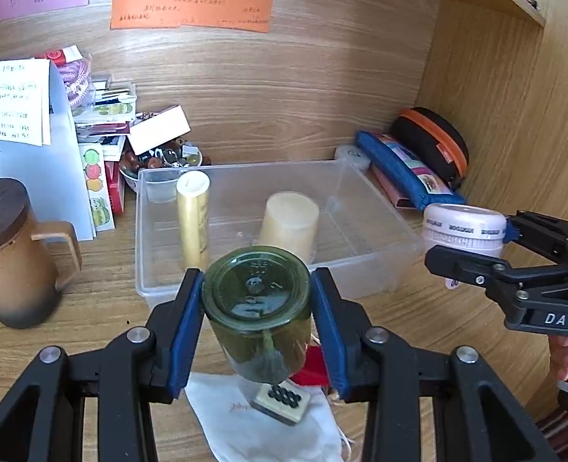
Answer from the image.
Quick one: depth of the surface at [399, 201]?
Approx. 45.5 cm.
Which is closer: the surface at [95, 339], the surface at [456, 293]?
The surface at [95, 339].
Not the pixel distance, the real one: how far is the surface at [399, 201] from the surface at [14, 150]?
Approx. 50.9 cm.
